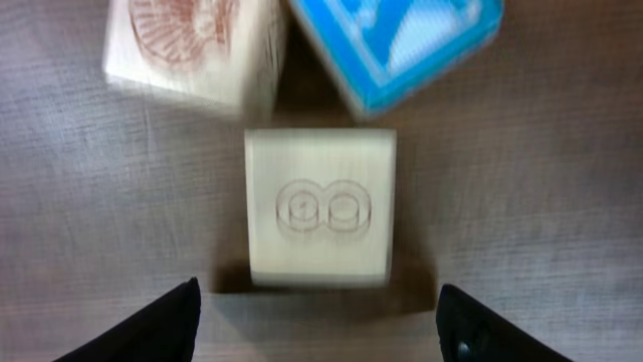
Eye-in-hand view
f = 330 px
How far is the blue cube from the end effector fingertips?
7.1 cm

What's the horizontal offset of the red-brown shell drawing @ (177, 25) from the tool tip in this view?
left by 2.6 cm

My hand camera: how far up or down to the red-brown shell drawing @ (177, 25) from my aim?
up by 7.2 cm

